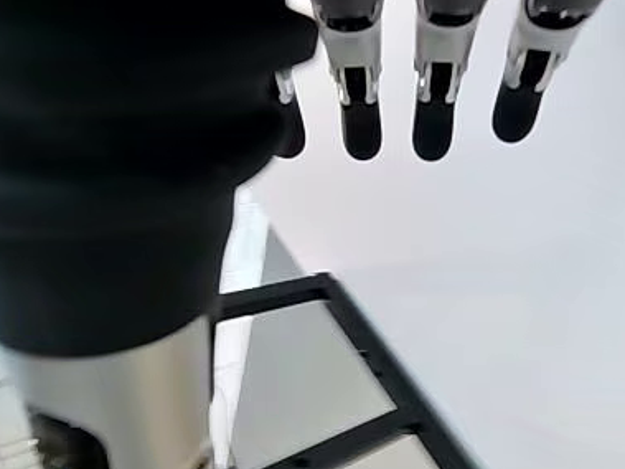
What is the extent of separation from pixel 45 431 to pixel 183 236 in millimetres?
34

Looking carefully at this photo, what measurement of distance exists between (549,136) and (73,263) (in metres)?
0.441

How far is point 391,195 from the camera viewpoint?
0.600 m

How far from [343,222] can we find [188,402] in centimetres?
62.0

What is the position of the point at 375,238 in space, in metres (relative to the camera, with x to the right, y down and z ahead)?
(0.078, 0.005, 0.632)

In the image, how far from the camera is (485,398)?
0.503 metres

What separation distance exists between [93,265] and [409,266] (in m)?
0.545

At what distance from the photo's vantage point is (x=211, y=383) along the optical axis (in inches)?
3.07

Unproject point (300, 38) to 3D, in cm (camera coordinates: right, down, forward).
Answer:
(-0.1, -2.4, 6.4)

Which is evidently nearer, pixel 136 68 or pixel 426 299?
pixel 136 68

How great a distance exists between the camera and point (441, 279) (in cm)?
54.3

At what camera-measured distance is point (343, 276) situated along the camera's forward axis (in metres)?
0.696

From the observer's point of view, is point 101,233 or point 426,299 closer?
point 101,233

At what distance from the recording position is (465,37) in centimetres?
12.0

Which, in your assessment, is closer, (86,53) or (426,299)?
(86,53)

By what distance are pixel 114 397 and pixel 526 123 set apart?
0.134 m

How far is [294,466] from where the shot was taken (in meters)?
0.472

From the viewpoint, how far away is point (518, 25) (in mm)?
119

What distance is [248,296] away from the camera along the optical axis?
67.7cm

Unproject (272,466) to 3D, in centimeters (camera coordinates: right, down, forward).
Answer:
(-3.6, 21.3, 46.9)
